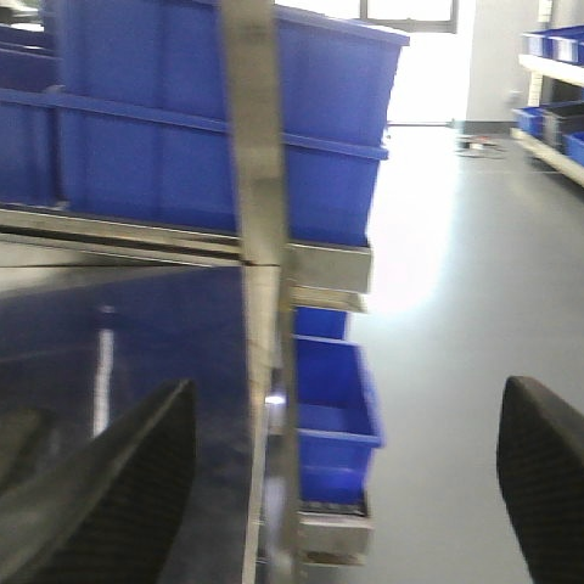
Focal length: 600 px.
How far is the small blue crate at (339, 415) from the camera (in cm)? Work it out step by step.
Actual size ≈ 34.8 cm
Edge pixels: (337, 341), (342, 503)
Size in the image = √((342 - 337)² + (503 - 341)²) = 162 px
Depth = focal length · actual size / size in the image = 600 · 34.8 / 162 = 128.9 cm
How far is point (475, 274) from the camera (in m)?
2.70
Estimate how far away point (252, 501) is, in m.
0.44
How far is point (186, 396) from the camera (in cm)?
11.7
